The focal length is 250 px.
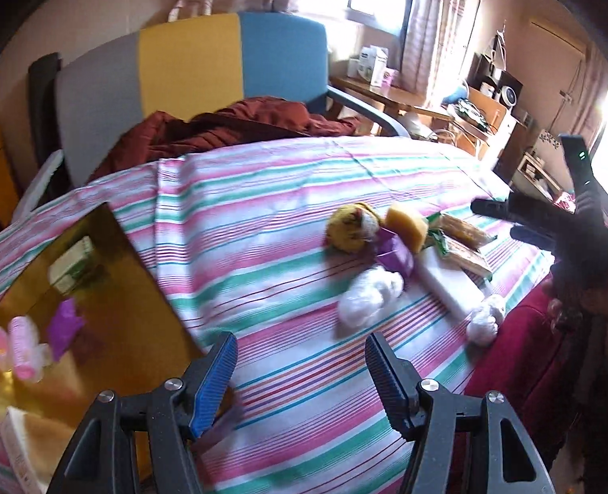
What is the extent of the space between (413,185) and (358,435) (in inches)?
16.35

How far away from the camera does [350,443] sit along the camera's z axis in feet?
0.475

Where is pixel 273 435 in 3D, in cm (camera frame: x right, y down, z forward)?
(-2.3, 14.3, 14.6)

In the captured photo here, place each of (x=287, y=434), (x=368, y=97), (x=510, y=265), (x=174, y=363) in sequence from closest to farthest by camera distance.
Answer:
(x=287, y=434)
(x=174, y=363)
(x=510, y=265)
(x=368, y=97)

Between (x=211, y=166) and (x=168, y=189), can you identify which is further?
(x=211, y=166)

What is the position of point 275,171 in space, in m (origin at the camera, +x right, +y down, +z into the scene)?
(-0.045, -0.123, 0.385)

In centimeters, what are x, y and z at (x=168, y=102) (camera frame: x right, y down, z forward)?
(-48.3, -54.1, 68.5)

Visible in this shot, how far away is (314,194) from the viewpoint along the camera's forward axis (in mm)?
352

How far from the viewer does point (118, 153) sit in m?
0.419

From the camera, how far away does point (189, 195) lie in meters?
0.326

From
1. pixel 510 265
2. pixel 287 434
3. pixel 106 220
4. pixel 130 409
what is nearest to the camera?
pixel 130 409

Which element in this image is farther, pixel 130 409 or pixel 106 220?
pixel 106 220

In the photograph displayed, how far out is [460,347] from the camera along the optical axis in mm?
211

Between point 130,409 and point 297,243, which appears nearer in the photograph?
point 130,409

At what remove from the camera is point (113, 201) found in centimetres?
30.4

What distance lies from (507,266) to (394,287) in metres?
0.282

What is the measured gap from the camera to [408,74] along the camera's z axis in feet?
3.920

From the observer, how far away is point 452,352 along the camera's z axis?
20.7 centimetres

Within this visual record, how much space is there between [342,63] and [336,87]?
0.199 m

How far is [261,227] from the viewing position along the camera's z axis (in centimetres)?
29.2

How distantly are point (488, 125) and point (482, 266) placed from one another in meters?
1.802

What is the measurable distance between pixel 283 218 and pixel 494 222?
0.432m

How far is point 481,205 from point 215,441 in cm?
30.5
